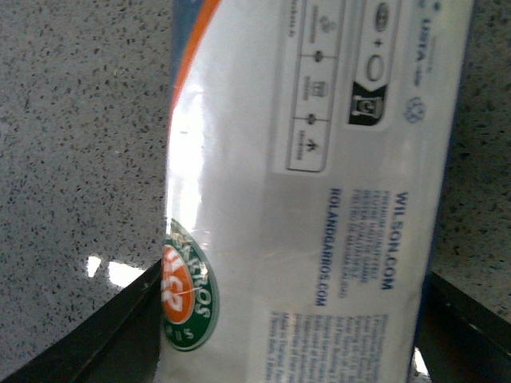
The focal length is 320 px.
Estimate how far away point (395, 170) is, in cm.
6.1
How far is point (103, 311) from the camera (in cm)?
7.1
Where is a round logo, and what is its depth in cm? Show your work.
Position in the image: (190, 295)
Opposite edges: (190, 237), (190, 350)
Size in the image = 350 − 237 = 113 px
True size ≈ 2.6 cm
Depth = focal length × true size / size in the image = 320 × 2.6 / 113 = 7.4 cm
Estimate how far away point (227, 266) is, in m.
0.071
